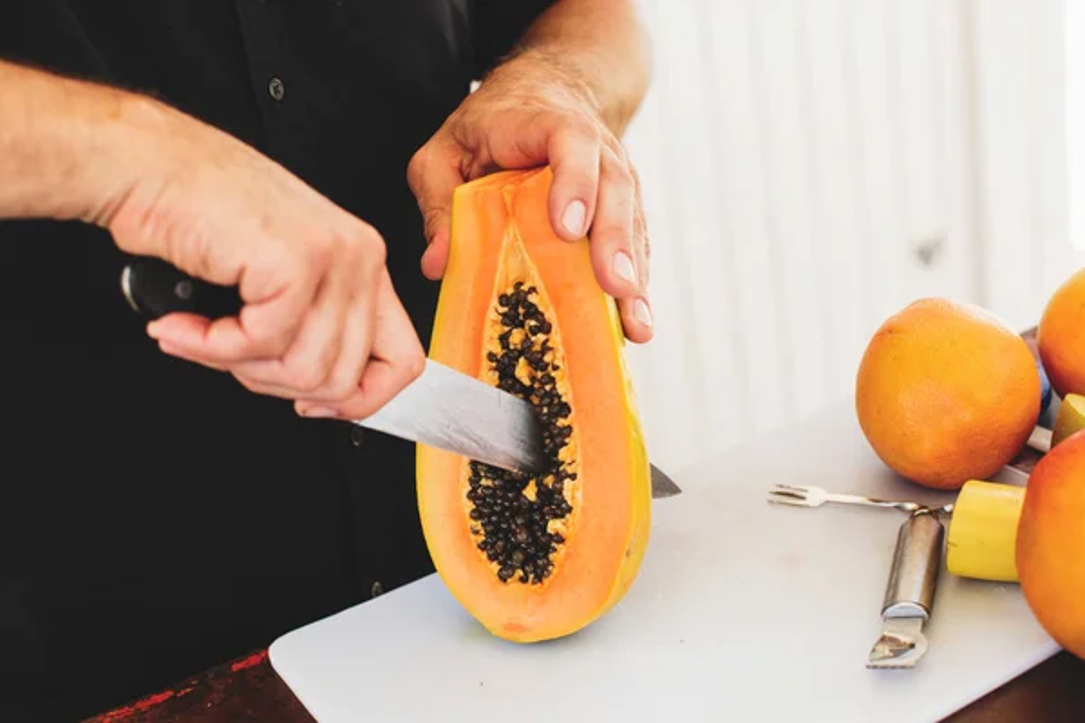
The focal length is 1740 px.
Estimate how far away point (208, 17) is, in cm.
84.0
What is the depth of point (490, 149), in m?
0.834
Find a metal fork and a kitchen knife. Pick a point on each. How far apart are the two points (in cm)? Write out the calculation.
Metal fork: at (841, 499), depth ≈ 84.6 cm
Kitchen knife: at (415, 409), depth ≈ 71.4 cm
Offset in the image plane ≈ 20.4 cm
Depth offset = 84.6 − 71.4 = 13.2 cm
Distance = √(offset in the image plane² + depth offset²) = √(20.4² + 13.2²) = 24.3 cm
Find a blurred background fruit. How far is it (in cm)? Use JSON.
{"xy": [946, 393], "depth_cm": 79.2}
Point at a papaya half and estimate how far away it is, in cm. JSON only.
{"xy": [575, 398], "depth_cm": 77.9}
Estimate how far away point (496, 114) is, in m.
0.825
